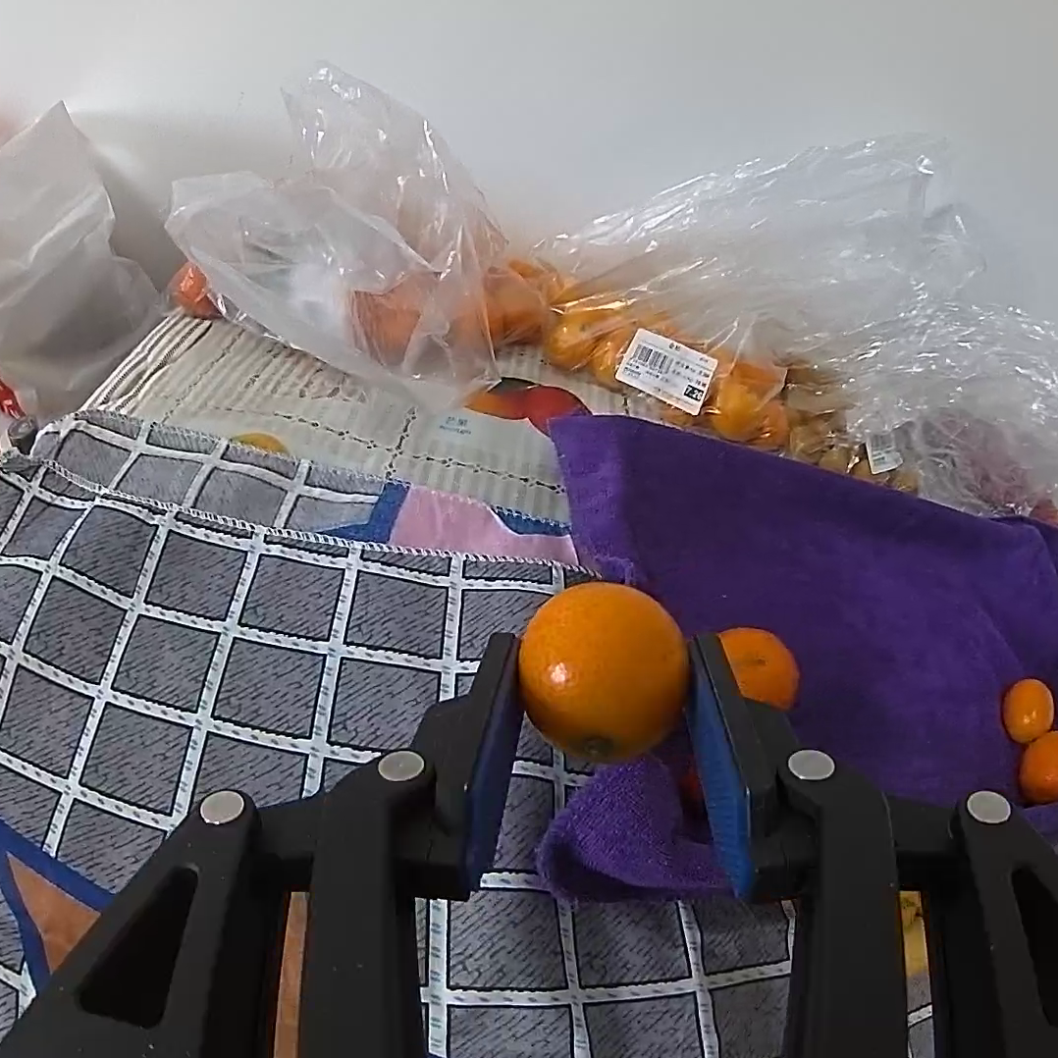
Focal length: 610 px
Query: Would the part of the purple towel at pixel (910,611) be in the half of this photo touching the neighbouring image if the neighbour went on the left?
Result: no
Query: To tow the purple towel at pixel (910,611) closer to the centre of the photo, which side of it should the rope be tied to, right or left?
Result: left
